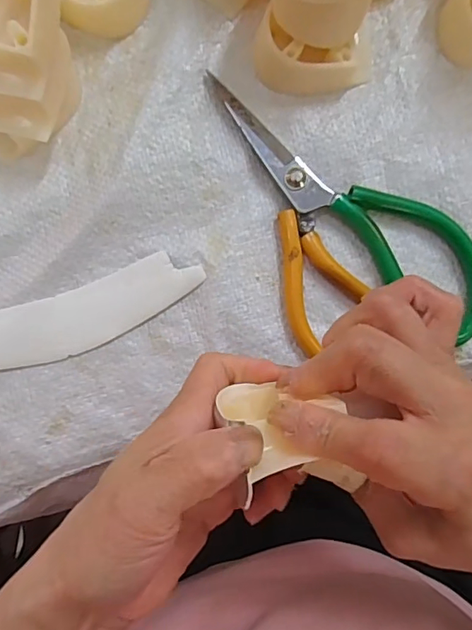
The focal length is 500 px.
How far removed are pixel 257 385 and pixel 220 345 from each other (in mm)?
52

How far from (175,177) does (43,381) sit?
0.436ft

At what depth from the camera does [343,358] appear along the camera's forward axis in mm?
182

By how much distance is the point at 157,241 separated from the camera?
279 millimetres

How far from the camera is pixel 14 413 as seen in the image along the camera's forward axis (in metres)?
0.261

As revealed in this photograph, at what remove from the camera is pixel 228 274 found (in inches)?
10.77

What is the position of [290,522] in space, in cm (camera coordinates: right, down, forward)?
(3.7, 14.3, 34.0)

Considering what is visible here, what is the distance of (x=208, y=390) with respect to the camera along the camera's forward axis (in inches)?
8.19

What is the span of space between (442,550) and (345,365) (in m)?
0.074

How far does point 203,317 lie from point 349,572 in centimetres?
16.5

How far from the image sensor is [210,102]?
286 mm

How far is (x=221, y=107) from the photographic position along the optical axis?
0.939ft

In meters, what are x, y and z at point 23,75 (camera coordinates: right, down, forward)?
(-0.099, -0.110, 0.233)

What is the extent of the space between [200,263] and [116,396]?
8.5 centimetres

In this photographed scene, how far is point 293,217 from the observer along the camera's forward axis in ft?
0.907

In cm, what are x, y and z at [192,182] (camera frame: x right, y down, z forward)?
(-2.5, -7.2, 28.0)

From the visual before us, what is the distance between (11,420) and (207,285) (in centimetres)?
12.9

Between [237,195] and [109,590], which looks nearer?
[109,590]

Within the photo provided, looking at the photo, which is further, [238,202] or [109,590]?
[238,202]

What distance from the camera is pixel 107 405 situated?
0.872 feet

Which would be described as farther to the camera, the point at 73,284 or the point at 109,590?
the point at 73,284
